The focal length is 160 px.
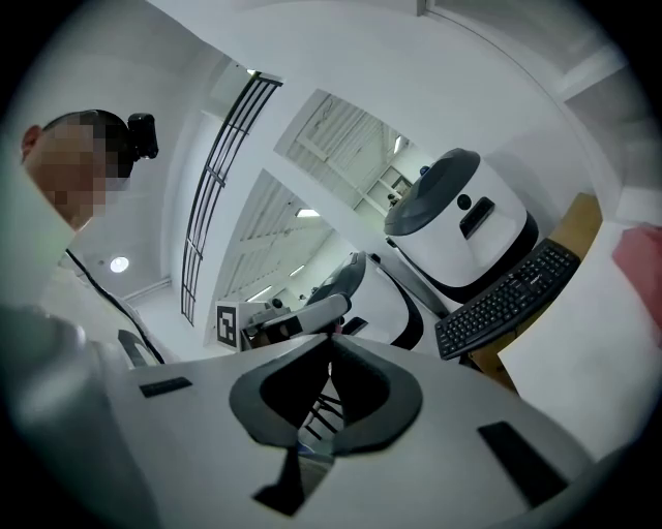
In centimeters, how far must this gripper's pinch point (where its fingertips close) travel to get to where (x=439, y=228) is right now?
54.6

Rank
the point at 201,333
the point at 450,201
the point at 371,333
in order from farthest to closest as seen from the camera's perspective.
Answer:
the point at 201,333 → the point at 371,333 → the point at 450,201

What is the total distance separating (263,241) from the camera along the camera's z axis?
3172mm

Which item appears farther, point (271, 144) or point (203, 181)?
point (203, 181)

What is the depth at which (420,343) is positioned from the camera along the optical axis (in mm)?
614

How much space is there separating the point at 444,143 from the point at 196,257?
14.414 feet

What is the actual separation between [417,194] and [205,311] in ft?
14.307

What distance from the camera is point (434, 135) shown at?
0.726 metres

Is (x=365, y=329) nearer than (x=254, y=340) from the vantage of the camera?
No

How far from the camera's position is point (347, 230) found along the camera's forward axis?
54.50 inches

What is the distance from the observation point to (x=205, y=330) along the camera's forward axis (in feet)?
10.803

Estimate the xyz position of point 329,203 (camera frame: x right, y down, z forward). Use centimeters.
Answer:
(-3.4, -53.4, 137.4)

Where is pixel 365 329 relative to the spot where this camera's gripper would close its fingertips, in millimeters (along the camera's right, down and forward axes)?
(152, 251, 557)

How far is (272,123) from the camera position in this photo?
130.3 centimetres

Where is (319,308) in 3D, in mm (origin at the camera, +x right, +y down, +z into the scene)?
(-15, 50, 162)

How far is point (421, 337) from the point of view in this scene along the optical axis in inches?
24.40

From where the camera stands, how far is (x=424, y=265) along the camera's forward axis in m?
0.600

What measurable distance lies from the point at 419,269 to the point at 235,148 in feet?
8.911

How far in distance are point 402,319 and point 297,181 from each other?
4.778 ft

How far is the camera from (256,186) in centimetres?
163.8

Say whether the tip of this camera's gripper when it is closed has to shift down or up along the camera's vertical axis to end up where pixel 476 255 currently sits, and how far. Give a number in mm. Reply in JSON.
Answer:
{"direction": "up", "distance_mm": 73}

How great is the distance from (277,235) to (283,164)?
7.348 ft

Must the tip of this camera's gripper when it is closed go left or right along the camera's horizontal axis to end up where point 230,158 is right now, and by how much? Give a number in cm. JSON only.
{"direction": "left", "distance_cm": 153.5}

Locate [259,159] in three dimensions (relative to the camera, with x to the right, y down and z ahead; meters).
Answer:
(-0.829, -1.142, 1.475)

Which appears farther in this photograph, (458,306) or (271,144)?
(271,144)

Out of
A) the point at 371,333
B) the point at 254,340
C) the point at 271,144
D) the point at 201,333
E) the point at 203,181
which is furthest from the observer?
the point at 201,333

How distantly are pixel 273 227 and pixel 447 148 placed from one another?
10.676 ft
